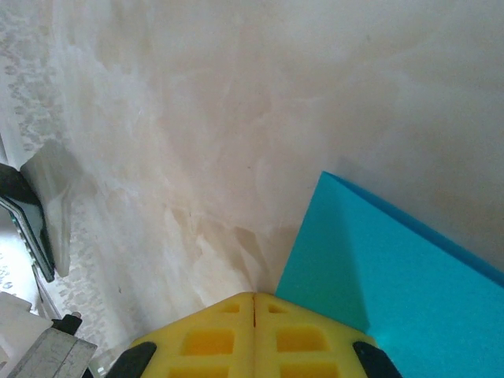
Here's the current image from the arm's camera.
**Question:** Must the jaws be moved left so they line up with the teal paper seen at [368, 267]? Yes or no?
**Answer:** No.

